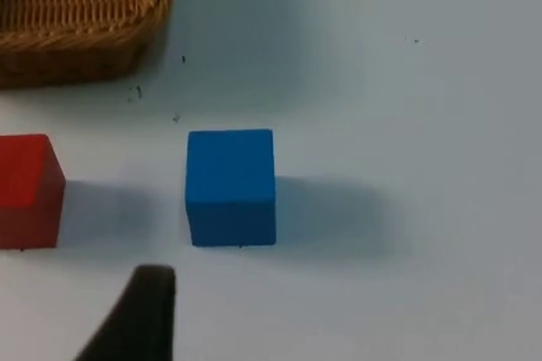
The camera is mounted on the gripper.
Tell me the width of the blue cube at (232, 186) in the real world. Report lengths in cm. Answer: around 5.0 cm
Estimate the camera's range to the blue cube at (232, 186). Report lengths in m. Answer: around 0.416 m
